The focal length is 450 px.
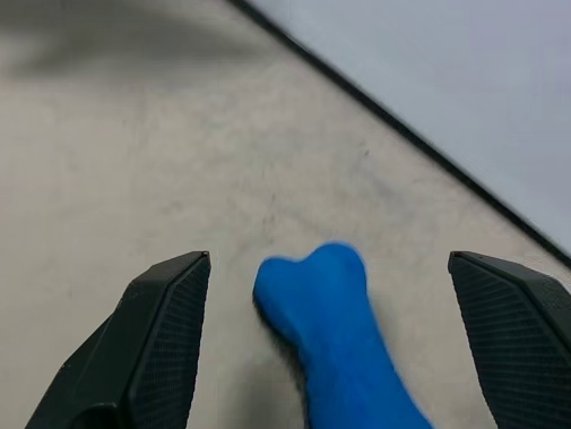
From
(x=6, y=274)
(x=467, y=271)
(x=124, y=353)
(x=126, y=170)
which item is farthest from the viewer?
(x=126, y=170)

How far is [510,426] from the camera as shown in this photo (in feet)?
0.26

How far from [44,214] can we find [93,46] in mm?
102

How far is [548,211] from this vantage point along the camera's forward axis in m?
0.18

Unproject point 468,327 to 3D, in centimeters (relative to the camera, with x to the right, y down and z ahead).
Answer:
(4.0, 2.5, 9.8)

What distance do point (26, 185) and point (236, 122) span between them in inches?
3.52

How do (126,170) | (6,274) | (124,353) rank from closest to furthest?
(124,353) < (6,274) < (126,170)

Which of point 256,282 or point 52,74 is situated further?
point 52,74

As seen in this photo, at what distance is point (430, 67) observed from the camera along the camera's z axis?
19.3cm

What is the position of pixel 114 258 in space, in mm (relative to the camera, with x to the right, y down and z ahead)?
(-58, 15, 150)

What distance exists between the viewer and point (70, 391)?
0.06 m

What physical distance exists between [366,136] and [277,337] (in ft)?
0.37

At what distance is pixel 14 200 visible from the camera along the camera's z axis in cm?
15.5

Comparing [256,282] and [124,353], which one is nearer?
[124,353]

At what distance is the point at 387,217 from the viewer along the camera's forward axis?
187 mm

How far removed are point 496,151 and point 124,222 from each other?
0.15m

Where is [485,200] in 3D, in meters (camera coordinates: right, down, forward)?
(0.092, -0.006, 0.204)

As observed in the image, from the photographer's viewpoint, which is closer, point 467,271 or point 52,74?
point 467,271

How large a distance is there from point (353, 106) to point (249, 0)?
0.09 metres

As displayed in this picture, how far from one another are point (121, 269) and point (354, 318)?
0.08 meters

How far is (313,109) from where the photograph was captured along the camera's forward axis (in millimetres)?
220

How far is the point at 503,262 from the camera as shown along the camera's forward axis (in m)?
0.09

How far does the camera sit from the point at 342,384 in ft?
0.38
